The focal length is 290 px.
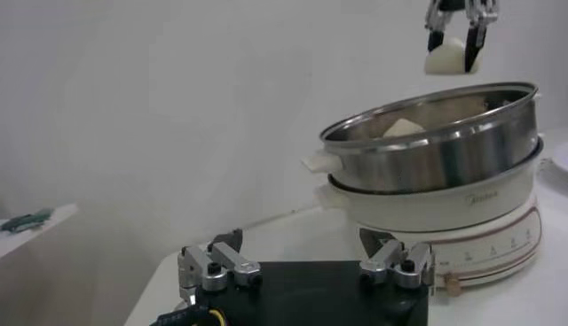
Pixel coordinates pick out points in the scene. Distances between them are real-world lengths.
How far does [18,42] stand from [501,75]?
1127mm

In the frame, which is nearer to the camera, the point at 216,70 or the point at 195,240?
the point at 216,70

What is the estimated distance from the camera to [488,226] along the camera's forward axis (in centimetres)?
34.3

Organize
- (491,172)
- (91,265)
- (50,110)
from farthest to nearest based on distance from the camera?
(91,265) → (50,110) → (491,172)

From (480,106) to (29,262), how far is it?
1.037m

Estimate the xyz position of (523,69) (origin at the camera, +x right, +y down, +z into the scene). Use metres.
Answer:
(0.611, -0.249, 0.745)

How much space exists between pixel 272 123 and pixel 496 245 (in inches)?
20.02

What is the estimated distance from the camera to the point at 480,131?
0.307 m

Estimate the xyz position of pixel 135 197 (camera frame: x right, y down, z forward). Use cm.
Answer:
(-37.0, 7.9, 70.8)

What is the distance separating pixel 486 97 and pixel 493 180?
22.6 cm

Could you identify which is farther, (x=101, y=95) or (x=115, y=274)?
(x=115, y=274)

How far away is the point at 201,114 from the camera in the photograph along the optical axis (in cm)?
68.7

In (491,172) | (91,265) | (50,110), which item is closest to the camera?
(491,172)

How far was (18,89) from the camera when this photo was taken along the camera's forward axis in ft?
2.047

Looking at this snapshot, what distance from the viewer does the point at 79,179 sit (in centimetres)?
68.0

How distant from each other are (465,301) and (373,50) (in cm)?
57.1

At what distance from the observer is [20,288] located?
28.18 inches

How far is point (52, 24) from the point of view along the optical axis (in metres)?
0.608

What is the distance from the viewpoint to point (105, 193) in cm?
69.6

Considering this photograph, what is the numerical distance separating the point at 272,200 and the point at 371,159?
1.422 feet

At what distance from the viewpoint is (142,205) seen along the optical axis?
0.714 metres

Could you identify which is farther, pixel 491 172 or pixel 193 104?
pixel 193 104

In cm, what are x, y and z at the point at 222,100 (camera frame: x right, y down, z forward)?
(-15.2, -15.4, 68.7)
